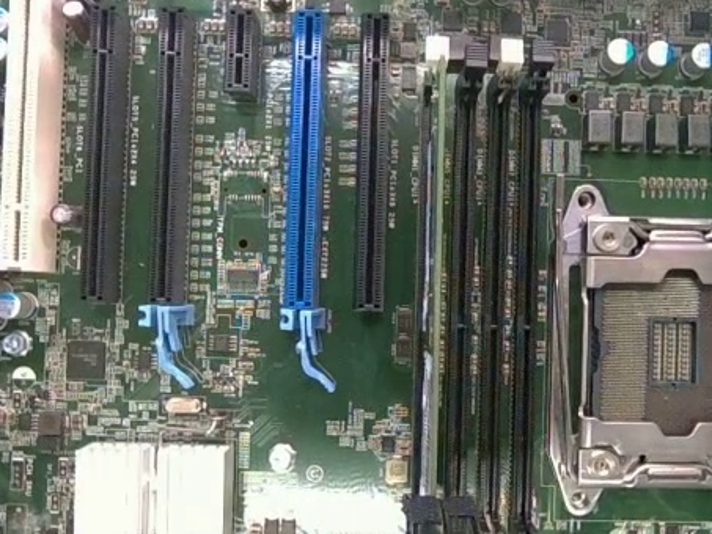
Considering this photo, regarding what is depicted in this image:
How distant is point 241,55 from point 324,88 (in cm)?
2.7

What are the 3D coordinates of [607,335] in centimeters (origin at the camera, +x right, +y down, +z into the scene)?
(7.8, 2.1, 18.6)

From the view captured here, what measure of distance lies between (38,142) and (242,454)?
112 millimetres

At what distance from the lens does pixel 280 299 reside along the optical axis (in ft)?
0.643

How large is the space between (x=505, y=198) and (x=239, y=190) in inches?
3.28

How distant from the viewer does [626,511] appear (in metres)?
0.185

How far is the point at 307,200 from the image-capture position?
19.1 centimetres

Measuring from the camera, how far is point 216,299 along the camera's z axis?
197 mm

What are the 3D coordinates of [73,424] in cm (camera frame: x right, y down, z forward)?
(-8.8, 4.9, 19.8)

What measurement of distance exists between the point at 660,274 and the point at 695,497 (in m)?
0.072

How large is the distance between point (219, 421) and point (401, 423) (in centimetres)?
5.7

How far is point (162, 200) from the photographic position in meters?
0.196

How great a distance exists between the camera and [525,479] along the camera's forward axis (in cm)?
18.6

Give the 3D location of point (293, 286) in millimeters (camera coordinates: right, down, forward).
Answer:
(-19, 6, 188)

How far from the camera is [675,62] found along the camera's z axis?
0.192 m

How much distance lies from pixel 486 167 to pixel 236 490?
0.128 metres

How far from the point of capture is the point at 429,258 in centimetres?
19.2

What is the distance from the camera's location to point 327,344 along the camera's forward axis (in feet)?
0.638
